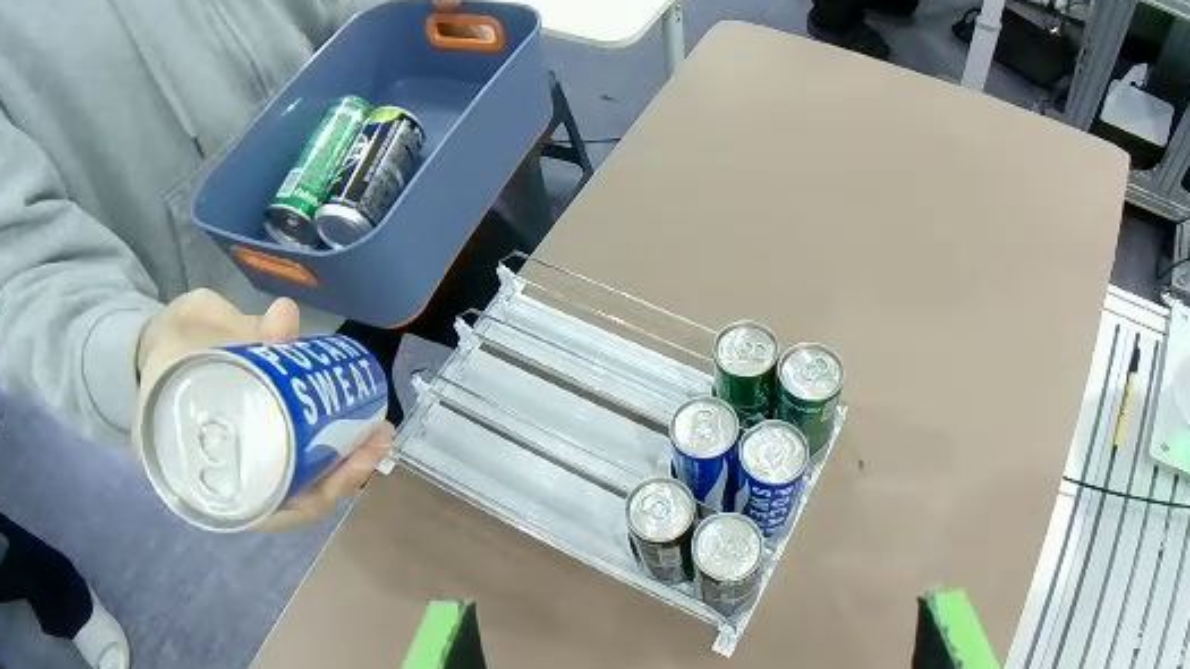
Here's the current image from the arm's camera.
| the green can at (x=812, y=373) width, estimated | 0.047 m. |
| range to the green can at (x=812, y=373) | 0.623 m. |
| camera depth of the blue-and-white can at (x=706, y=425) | 0.603 m. |
